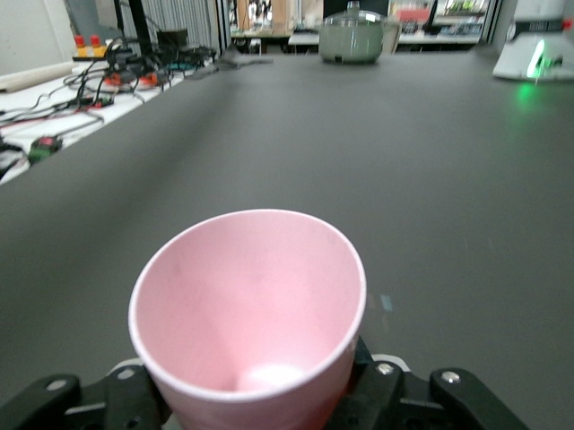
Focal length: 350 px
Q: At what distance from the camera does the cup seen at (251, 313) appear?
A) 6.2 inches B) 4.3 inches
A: A
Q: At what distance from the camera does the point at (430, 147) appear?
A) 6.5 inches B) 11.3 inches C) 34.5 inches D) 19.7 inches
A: D
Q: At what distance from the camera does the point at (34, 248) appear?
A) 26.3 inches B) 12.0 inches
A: B
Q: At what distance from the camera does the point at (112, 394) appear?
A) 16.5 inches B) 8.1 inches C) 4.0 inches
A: C
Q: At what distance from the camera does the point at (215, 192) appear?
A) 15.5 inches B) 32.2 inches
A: A
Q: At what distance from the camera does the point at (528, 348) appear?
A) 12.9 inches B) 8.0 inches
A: B
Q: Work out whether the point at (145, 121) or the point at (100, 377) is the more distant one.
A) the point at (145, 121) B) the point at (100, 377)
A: A
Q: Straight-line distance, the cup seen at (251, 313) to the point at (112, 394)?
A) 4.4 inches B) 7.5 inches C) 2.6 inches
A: C
